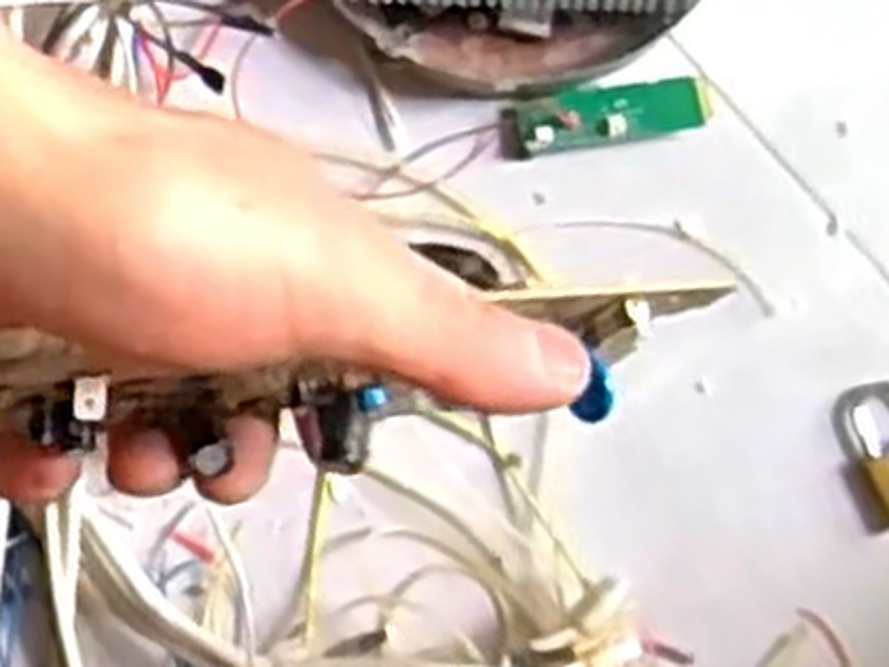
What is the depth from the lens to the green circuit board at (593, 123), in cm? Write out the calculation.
Opposite edges: (501, 131), (709, 99)
Actual size parallel to the image plane ≈ 9.0 cm
Apparent size = √((709 - 501)² + (131 - 99)²) = 210 px
Focal length ≈ 1630 px
Depth = focal length · actual size / apparent size = 1630 · 9.0 / 210 = 69.9 cm
